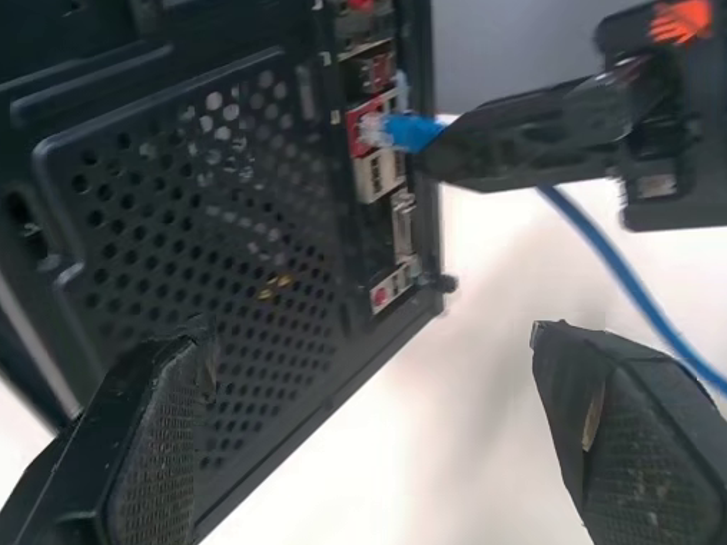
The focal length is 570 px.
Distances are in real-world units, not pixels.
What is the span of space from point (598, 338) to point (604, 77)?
0.091m

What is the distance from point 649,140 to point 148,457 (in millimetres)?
146

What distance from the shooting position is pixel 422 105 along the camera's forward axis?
259 millimetres

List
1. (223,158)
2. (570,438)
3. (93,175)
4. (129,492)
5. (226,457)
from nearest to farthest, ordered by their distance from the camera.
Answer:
1. (129,492)
2. (570,438)
3. (93,175)
4. (223,158)
5. (226,457)

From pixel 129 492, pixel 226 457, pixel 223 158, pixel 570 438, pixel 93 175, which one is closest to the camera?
pixel 129 492

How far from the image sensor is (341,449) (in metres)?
0.258

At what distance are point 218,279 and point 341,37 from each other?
0.321 ft

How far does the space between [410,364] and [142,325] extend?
162mm

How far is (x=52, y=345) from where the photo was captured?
0.151 metres

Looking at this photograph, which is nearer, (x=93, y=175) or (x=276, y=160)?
(x=93, y=175)

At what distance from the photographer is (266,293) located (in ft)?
0.694

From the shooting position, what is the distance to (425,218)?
11.46 inches

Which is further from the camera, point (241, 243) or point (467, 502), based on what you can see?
point (467, 502)

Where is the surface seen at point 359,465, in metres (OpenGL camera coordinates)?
(-0.002, -0.086, -0.250)

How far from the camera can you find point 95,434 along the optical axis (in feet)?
0.210

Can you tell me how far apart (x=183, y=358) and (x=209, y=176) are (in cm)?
10.4

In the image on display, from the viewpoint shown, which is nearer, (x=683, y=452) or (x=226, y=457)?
(x=683, y=452)

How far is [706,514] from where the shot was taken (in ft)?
0.196

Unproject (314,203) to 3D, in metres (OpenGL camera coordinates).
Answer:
(-0.019, 0.026, -0.218)

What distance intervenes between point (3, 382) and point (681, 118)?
1.144 ft

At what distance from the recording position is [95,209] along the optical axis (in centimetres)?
15.0

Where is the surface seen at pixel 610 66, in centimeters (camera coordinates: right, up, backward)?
(6.4, 5.4, -15.2)

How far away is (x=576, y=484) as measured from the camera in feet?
0.281
